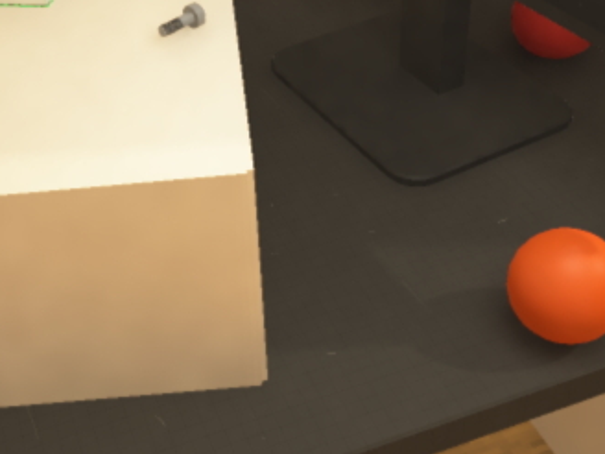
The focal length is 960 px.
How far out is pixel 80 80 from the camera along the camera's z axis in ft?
1.794

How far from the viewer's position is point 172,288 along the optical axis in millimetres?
525

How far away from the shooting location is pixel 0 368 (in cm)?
55.1

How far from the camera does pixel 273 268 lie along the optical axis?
0.660m

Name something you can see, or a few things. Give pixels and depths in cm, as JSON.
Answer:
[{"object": "ball", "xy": [569, 286], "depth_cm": 56.3}]

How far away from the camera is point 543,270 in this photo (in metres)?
0.570

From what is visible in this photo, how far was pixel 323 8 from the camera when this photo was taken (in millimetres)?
930

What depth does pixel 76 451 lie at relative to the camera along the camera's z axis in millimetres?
551

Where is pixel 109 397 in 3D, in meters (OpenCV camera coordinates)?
(-0.116, 0.102, 0.579)

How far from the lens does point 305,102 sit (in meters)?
0.805
